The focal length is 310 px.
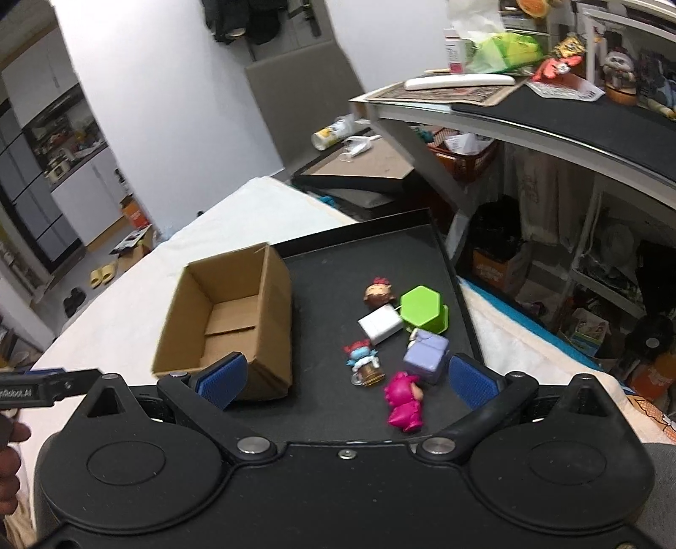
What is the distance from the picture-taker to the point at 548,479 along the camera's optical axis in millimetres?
40

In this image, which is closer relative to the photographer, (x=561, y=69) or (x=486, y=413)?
(x=486, y=413)

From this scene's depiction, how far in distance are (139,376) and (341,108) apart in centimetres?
99.9

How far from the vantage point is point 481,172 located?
0.645 metres

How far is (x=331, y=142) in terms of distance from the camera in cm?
93.2

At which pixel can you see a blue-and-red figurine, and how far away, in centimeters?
[362, 362], 36.4 centimeters

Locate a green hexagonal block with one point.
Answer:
(423, 307)

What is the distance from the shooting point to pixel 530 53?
1.124 ft

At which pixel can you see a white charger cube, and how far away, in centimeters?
[380, 324], 39.4 centimeters

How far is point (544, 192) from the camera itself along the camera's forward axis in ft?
1.808

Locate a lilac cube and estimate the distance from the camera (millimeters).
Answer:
[426, 355], 327 millimeters

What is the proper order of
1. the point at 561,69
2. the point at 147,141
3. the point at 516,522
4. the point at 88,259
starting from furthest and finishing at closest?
1. the point at 88,259
2. the point at 147,141
3. the point at 561,69
4. the point at 516,522

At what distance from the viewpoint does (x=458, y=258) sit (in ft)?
2.640

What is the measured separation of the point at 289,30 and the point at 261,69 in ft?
1.635

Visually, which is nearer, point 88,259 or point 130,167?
point 130,167

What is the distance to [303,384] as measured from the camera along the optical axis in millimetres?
385

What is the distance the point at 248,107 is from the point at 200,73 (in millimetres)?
366

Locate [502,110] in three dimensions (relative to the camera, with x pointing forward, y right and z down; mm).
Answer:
(290, 177, -194)

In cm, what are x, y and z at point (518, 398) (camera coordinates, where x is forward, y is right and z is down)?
(7.3, 4.7, 3.2)

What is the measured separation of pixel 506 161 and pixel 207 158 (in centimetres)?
152.8

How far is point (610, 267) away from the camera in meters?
0.536
